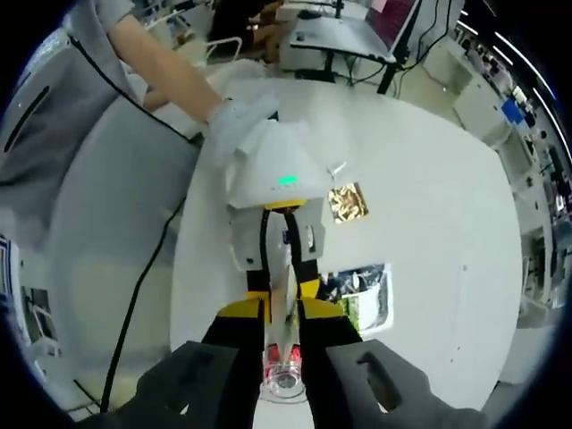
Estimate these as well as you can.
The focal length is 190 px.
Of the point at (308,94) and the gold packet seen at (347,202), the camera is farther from the point at (308,94).
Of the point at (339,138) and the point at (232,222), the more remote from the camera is the point at (339,138).
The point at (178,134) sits 0.304 meters from the camera.
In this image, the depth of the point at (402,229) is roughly 0.295 meters.
